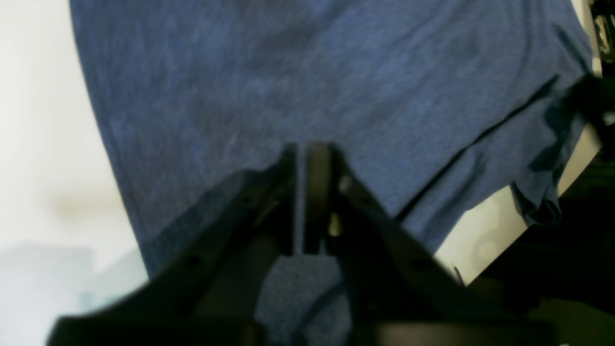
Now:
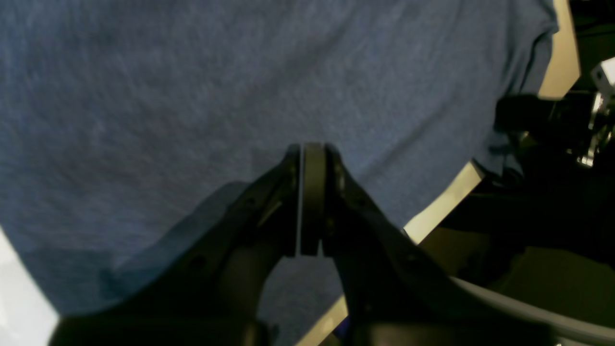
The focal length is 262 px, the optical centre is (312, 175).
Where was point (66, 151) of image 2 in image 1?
[201, 160]
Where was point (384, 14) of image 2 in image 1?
[457, 66]
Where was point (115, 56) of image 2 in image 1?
[251, 82]
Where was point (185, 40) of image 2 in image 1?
[304, 74]
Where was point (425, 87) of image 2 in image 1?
[484, 133]
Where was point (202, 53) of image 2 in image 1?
[315, 86]
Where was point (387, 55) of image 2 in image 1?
[456, 101]
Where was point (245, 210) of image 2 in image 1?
on the gripper
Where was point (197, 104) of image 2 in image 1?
[305, 130]
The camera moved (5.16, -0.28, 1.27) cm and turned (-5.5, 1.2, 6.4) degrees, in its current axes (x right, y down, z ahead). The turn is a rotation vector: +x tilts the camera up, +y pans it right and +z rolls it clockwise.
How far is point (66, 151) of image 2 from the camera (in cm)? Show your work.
Same point in image 1: (201, 160)
Lens distortion: small
Without the rotation = (201, 160) rotated by (5.5, -1.2, -6.4) degrees = (191, 147)
Disparity in x = 191 − 66 = 125 px
Pixels from centre = 191 − 312 = -121 px
Depth = (focal length × move right − pixels from centre × move ahead) ÷ disparity = (262 × 5.16 − (-121) × 1.27) ÷ 125 = (1351.92 − (-153.67)) ÷ 125 = 1505.59 ÷ 125 = 12.0 cm
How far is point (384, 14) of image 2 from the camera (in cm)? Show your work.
Same point in image 1: (457, 66)
Lens distortion: small
Without the rotation = (457, 66) rotated by (5.5, -1.2, -6.4) degrees = (442, 21)
Disparity in x = 442 − 384 = 58 px
Pixels from centre = 442 − 312 = 130 px
Depth = (focal length × move right − pixels from centre × move ahead) ÷ disparity = (262 × 5.16 − 130 × 1.27) ÷ 58 = (1351.92 − 165.1) ÷ 58 = 1186.82 ÷ 58 = 20.5 cm
